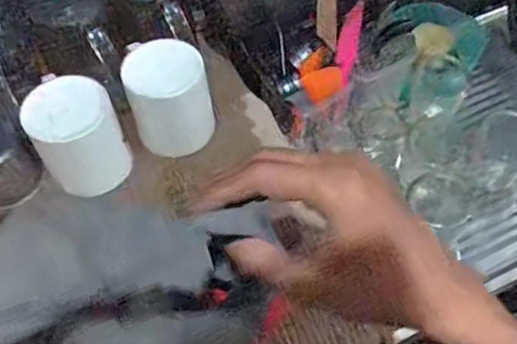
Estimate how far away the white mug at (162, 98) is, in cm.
55.6
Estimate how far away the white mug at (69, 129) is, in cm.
53.7
